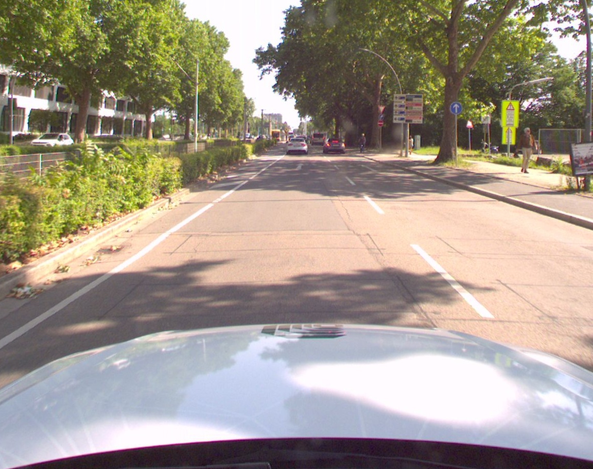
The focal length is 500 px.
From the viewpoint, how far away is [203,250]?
24.3 ft

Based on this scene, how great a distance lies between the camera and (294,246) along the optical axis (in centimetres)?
741

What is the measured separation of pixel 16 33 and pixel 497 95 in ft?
174

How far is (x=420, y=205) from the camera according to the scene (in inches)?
477

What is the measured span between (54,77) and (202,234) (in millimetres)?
41812

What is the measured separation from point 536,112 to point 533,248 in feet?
178

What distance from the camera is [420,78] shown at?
41592mm

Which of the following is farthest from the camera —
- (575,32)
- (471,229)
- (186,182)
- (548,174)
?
(548,174)

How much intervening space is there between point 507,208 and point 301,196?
5.42 metres

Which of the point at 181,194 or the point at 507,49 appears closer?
the point at 181,194

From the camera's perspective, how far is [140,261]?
6.95m

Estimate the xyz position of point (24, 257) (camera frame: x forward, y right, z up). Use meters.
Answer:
(6.34, -3.37, -0.25)

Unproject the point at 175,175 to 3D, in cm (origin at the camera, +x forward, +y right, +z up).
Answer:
(1264, -310, 150)

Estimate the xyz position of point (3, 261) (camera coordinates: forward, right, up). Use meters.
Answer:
(5.84, -3.33, -0.28)

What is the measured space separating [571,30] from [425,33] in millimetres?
10174

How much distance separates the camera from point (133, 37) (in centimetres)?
4343

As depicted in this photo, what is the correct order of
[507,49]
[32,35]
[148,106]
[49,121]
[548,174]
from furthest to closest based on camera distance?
[148,106] → [49,121] → [32,35] → [507,49] → [548,174]

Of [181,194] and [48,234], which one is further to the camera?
[181,194]

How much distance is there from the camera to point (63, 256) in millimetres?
6686

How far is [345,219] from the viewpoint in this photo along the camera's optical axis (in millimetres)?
9881

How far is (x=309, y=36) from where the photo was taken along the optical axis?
94.6 ft

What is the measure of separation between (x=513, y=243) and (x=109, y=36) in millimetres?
48030

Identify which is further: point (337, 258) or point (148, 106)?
point (148, 106)
